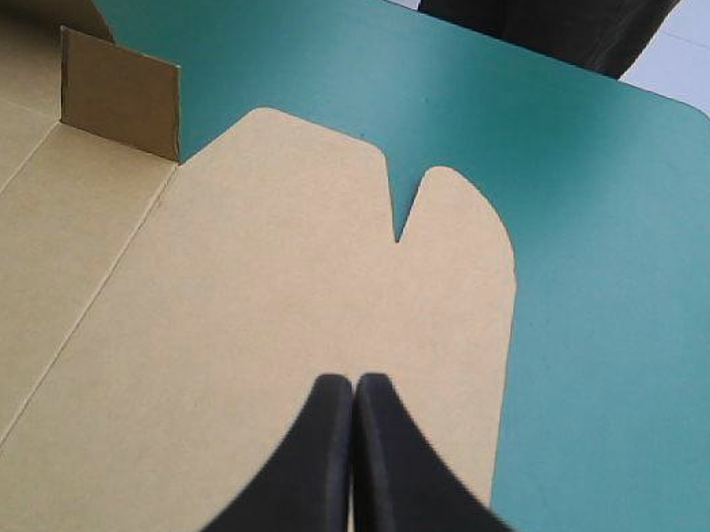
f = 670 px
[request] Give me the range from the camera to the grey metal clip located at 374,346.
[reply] I can't find the grey metal clip in this picture.
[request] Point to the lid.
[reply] 291,263
